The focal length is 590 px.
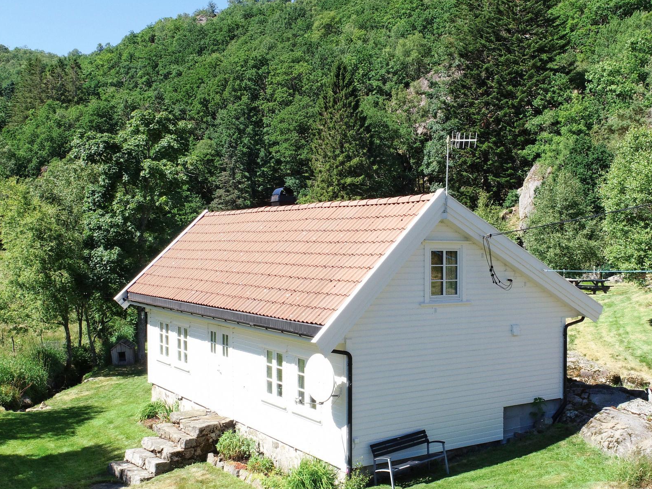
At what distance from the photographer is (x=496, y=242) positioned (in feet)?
37.7

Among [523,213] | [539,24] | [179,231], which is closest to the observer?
[179,231]

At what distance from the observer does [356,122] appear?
4937 cm

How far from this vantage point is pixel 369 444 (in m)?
10.1

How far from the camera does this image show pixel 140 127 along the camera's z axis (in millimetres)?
26812

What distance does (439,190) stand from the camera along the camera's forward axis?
423 inches

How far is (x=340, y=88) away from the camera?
5024 centimetres

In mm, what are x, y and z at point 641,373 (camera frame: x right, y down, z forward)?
(10276, 4215, 18599)

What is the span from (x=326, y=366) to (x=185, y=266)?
26.2 ft

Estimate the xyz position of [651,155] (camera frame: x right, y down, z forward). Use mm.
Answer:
(12223, -3359, 21497)

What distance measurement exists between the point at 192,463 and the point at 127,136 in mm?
17795

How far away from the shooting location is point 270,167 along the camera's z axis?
62.3 metres

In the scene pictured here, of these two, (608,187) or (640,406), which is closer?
(640,406)

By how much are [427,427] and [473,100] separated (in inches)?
1700

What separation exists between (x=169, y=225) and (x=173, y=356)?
12.5 meters

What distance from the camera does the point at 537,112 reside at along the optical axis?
48.4m

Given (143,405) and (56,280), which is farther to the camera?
(56,280)

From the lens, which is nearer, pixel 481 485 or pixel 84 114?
pixel 481 485

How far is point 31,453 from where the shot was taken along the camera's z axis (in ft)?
49.8

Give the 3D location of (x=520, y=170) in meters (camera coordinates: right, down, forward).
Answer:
(15.65, -5.98, 46.76)

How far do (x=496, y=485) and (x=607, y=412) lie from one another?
388cm

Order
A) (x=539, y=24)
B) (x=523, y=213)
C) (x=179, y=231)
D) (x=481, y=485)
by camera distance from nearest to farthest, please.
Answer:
(x=481, y=485) → (x=179, y=231) → (x=523, y=213) → (x=539, y=24)

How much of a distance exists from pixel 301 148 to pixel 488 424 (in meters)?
50.7
